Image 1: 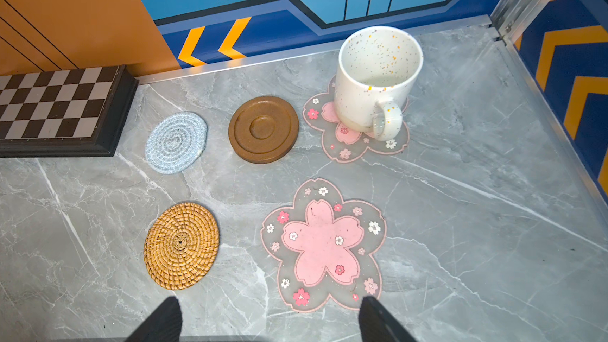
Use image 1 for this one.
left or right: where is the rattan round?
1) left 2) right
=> 1
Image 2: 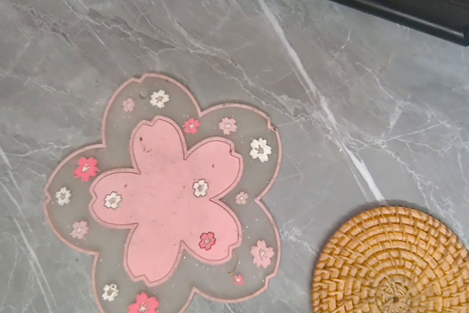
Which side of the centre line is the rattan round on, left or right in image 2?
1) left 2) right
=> 2
